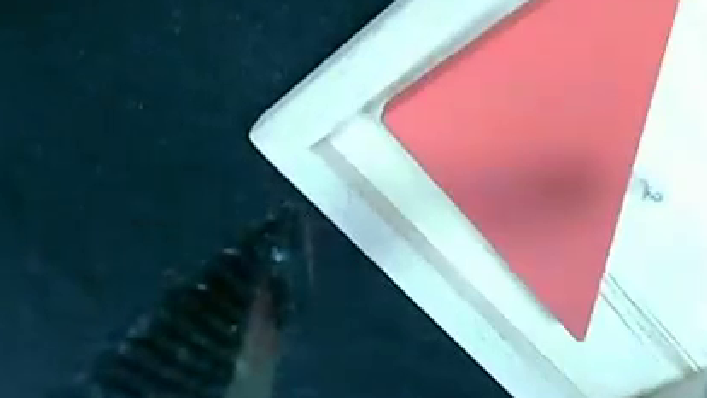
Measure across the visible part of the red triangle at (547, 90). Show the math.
True size: about 4.2 cm
Opposite edges: (444, 62), (646, 118)
Apparent size = sqrt((646 - 444)^2 + (118 - 62)^2) = 210 px
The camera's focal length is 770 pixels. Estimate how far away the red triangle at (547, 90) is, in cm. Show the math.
Distance = focal length * true size / apparent size = 770 * 4.2 / 210 = 15.4 cm
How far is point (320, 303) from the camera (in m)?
0.196
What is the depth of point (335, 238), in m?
0.184
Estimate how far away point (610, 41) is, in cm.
14.7
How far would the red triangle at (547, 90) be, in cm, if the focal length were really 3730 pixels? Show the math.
Distance = focal length * true size / apparent size = 3730 * 4.2 / 210 = 74.6 cm
